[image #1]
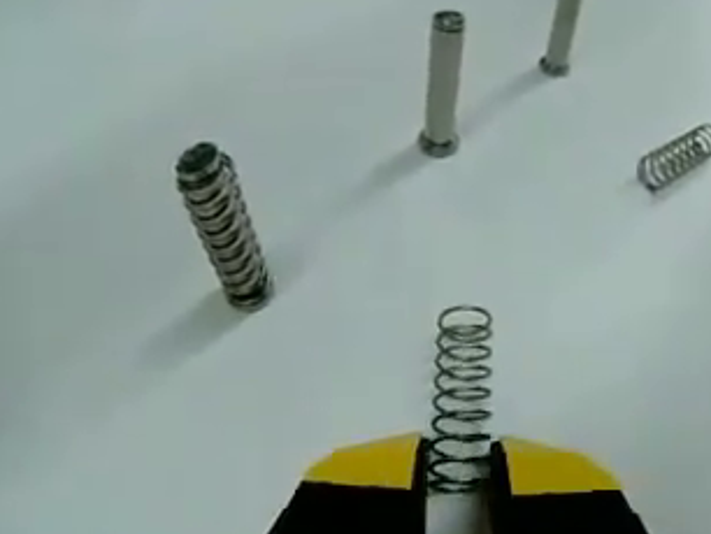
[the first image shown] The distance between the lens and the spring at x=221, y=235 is 0.127 m.
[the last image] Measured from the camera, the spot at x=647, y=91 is 0.211 m away.
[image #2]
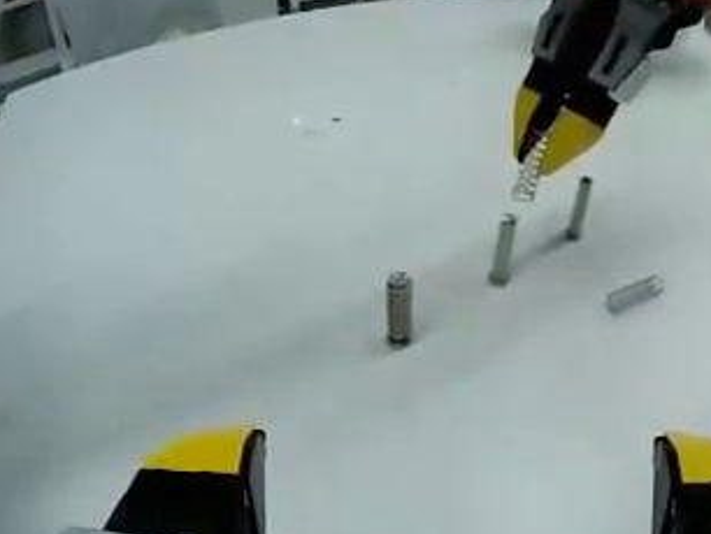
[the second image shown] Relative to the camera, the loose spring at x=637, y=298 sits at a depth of 0.324 m.
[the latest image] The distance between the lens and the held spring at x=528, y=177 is 0.297 m.
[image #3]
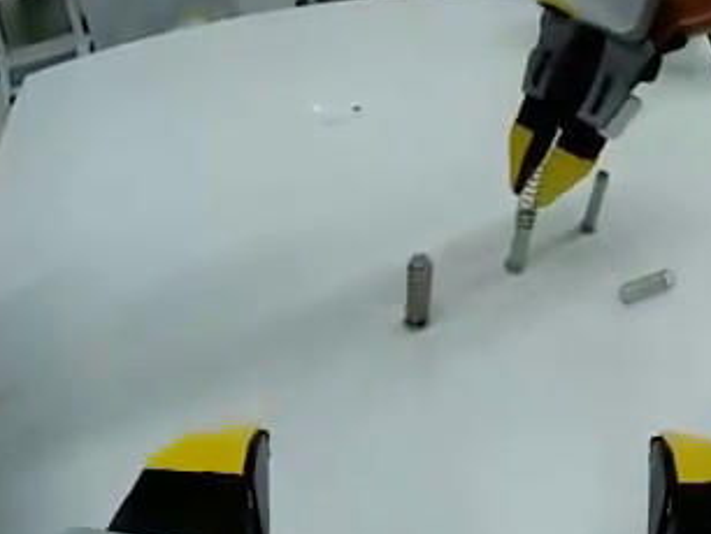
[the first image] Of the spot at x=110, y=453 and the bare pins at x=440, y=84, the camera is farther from the bare pins at x=440, y=84.
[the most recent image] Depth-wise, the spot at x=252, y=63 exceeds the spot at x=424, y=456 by 0.474 m.
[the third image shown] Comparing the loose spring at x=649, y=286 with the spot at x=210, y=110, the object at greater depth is the spot at x=210, y=110.
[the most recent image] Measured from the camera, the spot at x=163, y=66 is 0.759 m away.
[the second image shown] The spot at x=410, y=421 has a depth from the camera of 0.276 m.
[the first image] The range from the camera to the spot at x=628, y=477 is 0.111 m.
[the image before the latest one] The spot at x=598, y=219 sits 0.405 m from the camera.
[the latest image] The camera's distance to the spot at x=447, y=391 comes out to 0.285 m.
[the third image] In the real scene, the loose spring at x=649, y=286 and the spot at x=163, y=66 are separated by 0.796 m, point to point.
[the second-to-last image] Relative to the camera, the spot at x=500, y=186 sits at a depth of 0.453 m.
